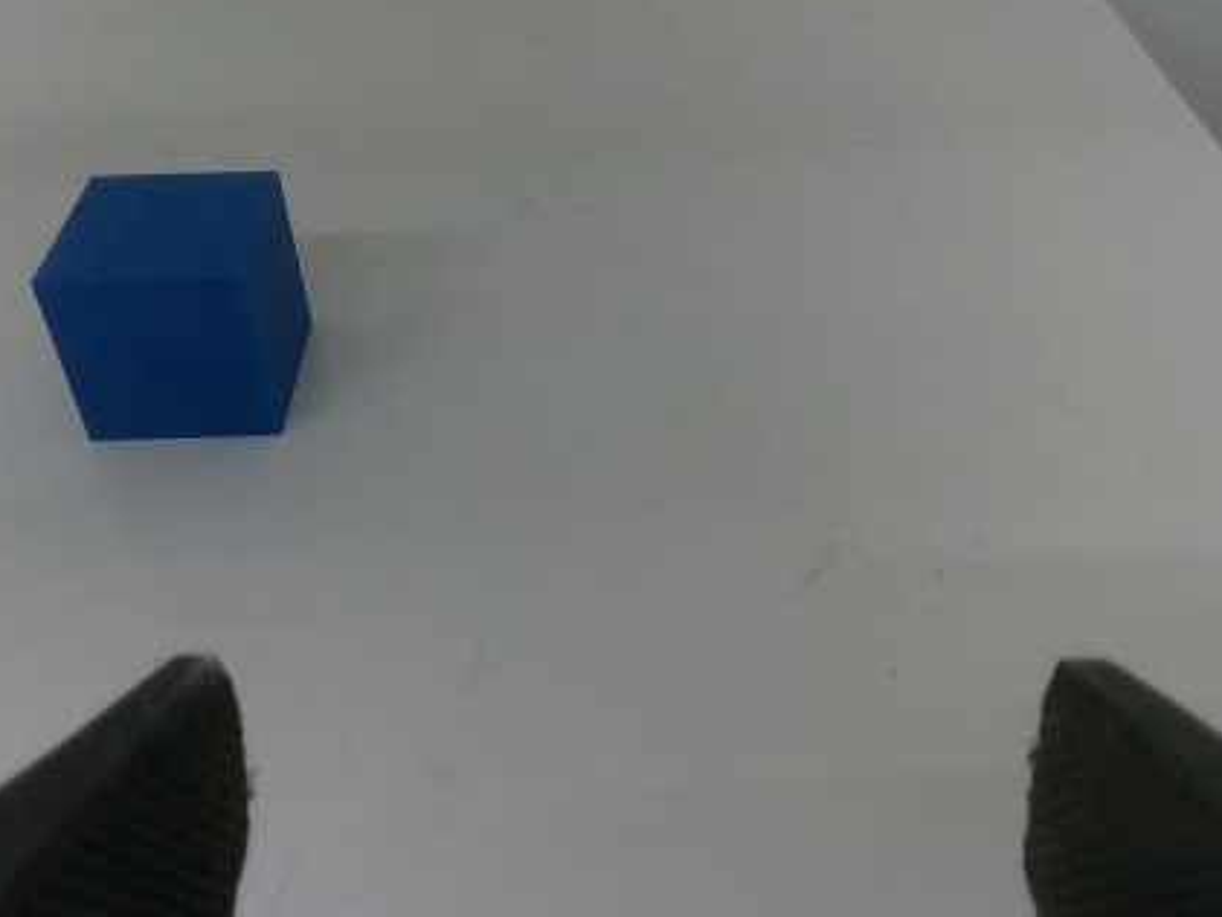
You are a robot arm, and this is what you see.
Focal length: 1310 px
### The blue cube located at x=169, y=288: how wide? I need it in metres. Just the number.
0.072

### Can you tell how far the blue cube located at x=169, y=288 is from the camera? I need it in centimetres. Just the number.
31.6

